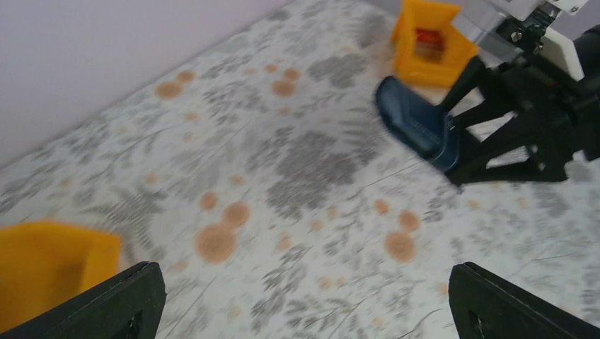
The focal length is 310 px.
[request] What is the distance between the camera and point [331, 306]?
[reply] approximately 32.4 cm
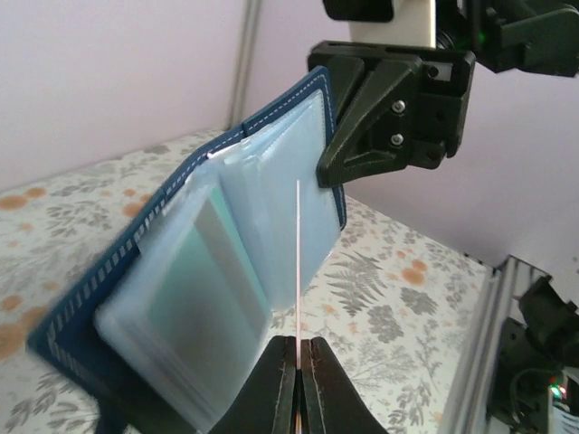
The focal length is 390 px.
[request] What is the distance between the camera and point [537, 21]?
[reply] approximately 25.2 cm
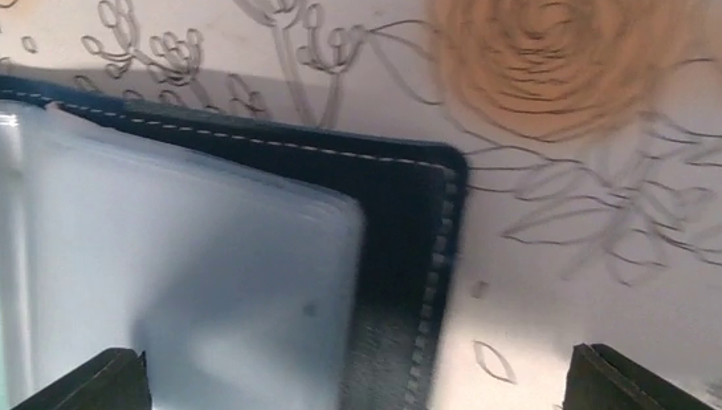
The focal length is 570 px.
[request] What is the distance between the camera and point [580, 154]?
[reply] approximately 9.2 cm
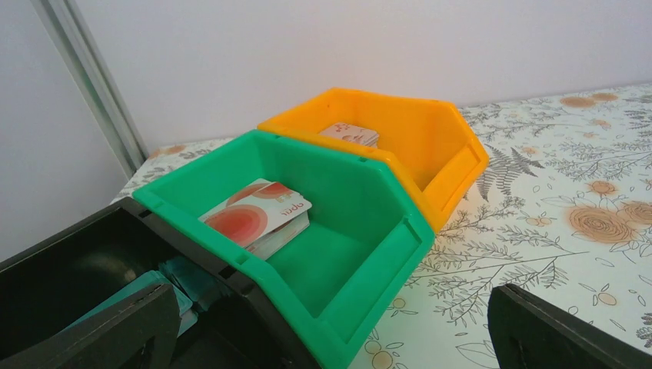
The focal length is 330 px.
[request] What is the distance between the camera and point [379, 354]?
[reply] approximately 20.0 cm
